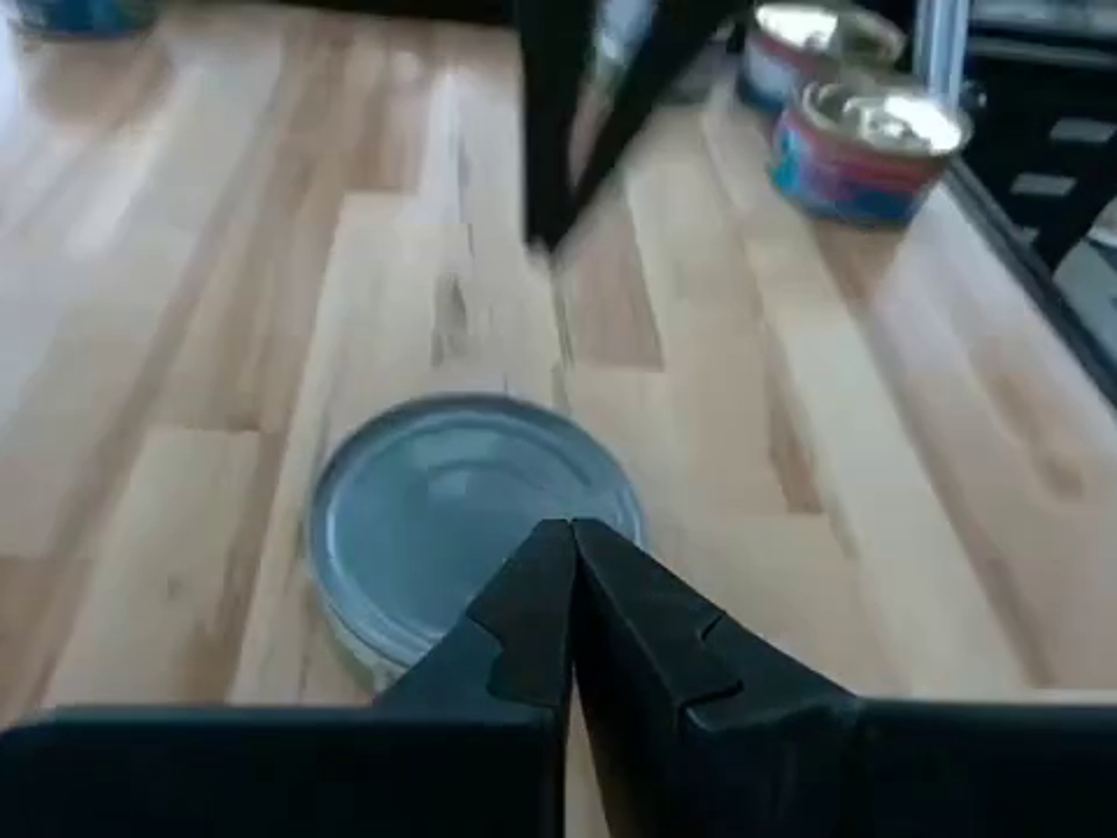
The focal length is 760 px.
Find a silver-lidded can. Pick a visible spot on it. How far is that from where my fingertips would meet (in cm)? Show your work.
Where the fingertips would meet: pixel (577, 557), depth ≈ 11.0 cm
Silver-lidded can: pixel (810, 38), depth ≈ 41.5 cm
Ahead = object depth - fingertip depth = 41.5 - 11.0 = 30.5 cm
Right of the fingertips ≈ 15.9 cm
Down from the fingertips ≈ -23.4 cm
Distance = sqrt(ahead^2 + right^2 + down^2) = sqrt(30.5^2 + 15.9^2 + (-23.4)^2) = 41.6 cm
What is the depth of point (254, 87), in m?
0.393
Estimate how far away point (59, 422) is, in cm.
23.7
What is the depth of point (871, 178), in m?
0.347
